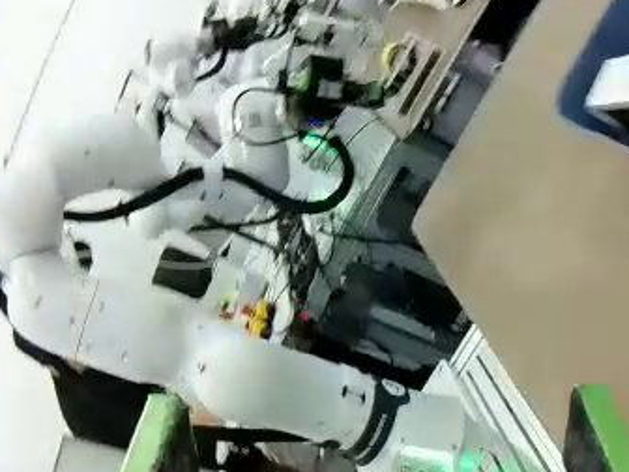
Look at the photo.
**Question:** Compute the depth of the spot at pixel <549, 231> in camera coordinates.
**Answer:** About 68.5 centimetres from the camera.

**Question:** Compute the depth of the spot at pixel <337, 253> in camera coordinates.
**Answer:** About 198.2 centimetres from the camera.

**Question:** Compute the depth of the spot at pixel <508, 323> in camera coordinates.
**Answer:** About 68.2 centimetres from the camera.

**Question:** Compute the depth of the spot at pixel <304, 289> in camera coordinates.
**Answer:** About 205.0 centimetres from the camera.

**Question:** Compute the depth of the spot at pixel <292, 356> in camera coordinates.
**Answer:** About 88.7 centimetres from the camera.

**Question:** Compute the depth of the spot at pixel <40, 62> in camera coordinates.
**Answer:** About 419.8 centimetres from the camera.

**Question:** Tell me the distance between the camera and the spot at pixel <586, 163>.
**Answer:** Estimated at 66.6 centimetres.

